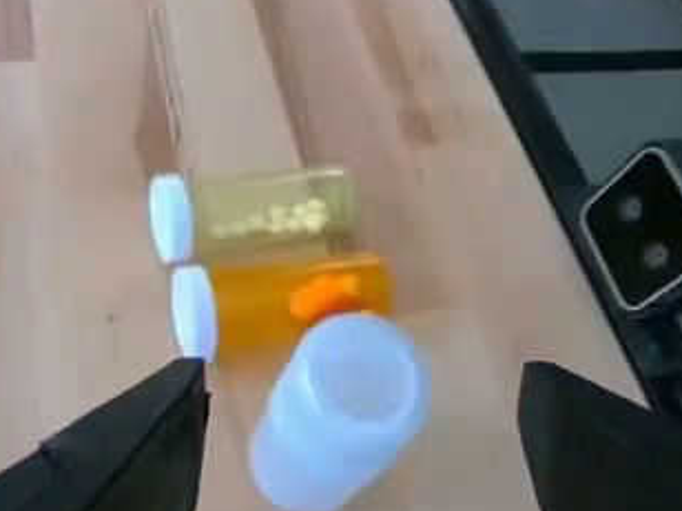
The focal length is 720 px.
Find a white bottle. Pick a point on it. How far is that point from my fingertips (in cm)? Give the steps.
Where the fingertips would meet: pixel (378, 396), depth ~ 11.0 cm
White bottle: pixel (331, 430), depth ~ 15.4 cm
Forward = object depth - fingertip depth = 15.4 - 11.0 = 4.4 cm
Right of the fingertips ~ -0.6 cm
Down from the fingertips ~ 1.5 cm
Distance = sqrt(forward**2 + right**2 + down**2) = sqrt(4.4**2 + (-0.6)**2 + 1.5**2) = 4.7 cm
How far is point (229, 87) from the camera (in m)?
0.279
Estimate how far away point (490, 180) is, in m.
0.283
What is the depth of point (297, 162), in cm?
26.6
